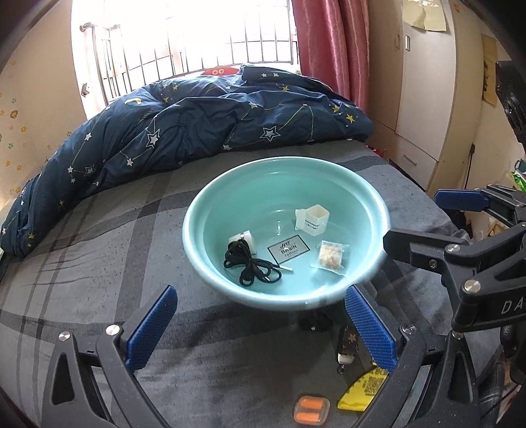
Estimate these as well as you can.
**If a hand at the photo's centre reaches for the dark patterned key fob, does it go right or left?**
right

**Suppose a fan blew on the dark patterned key fob from the side that faces the centre of the picture. Which way would it get pushed, left or right?**
right

